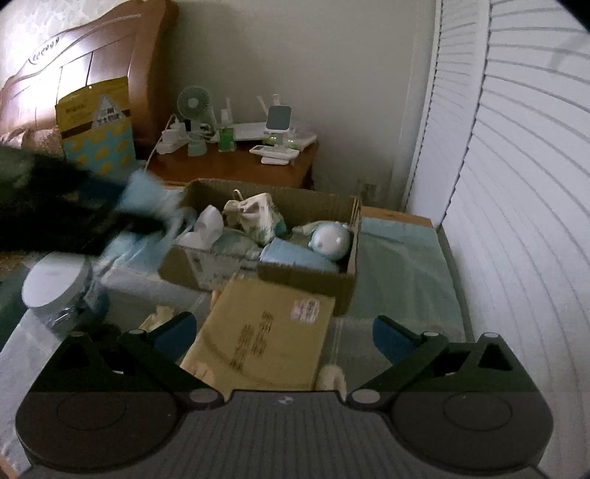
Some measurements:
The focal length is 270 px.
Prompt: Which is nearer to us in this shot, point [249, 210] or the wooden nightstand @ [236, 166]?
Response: point [249, 210]

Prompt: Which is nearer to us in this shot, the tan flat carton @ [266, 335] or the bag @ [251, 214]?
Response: the tan flat carton

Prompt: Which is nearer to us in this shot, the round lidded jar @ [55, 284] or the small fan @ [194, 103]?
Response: the round lidded jar

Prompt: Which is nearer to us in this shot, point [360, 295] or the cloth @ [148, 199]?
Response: the cloth @ [148, 199]

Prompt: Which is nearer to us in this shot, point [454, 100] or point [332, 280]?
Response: point [332, 280]

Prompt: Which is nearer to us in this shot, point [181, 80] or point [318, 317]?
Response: point [318, 317]

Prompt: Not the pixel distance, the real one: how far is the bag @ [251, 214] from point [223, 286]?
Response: 9.6cm

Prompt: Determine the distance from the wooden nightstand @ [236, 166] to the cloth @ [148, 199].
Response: 55.2cm

